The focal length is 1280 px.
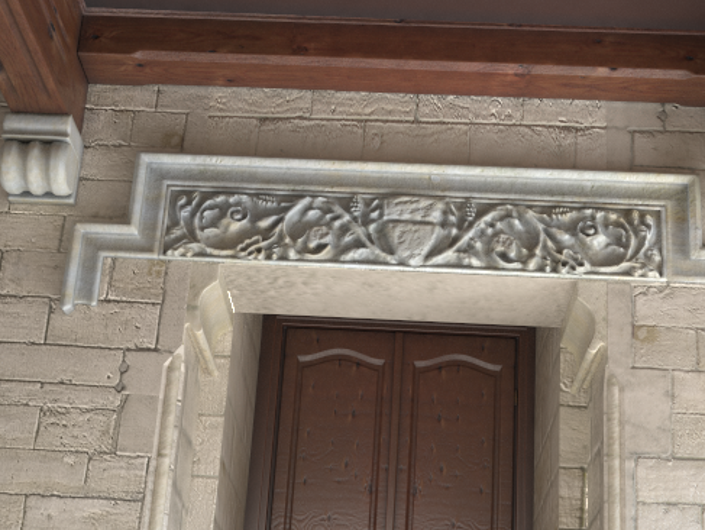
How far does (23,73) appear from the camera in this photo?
149 inches

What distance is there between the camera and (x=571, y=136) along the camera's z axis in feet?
13.5

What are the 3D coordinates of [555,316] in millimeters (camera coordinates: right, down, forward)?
(661, 169, 4187)

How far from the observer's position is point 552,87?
410cm

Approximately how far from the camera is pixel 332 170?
4.06 metres

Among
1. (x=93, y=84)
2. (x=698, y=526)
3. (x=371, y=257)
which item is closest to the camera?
(x=698, y=526)

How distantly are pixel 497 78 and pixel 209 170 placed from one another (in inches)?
37.4

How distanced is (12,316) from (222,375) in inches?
28.2

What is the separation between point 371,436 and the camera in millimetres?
4963

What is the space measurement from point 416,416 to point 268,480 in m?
0.63

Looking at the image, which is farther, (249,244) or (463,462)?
(463,462)

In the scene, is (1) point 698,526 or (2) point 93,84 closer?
(1) point 698,526

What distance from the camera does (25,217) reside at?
405cm

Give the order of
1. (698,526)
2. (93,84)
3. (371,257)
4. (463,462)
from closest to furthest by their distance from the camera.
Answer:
(698,526) → (371,257) → (93,84) → (463,462)

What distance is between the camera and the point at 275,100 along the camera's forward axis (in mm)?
4206

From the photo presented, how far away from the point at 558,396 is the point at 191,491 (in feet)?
4.07

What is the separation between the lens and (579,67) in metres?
4.02

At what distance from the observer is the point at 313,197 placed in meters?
4.03

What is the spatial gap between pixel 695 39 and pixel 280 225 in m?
1.41

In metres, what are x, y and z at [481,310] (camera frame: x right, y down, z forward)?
(0.42, 0.15, 4.18)

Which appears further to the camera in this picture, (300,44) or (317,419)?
(317,419)

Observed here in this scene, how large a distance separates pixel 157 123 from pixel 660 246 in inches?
64.6

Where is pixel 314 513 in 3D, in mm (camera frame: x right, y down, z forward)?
(-144, 947, 4840)
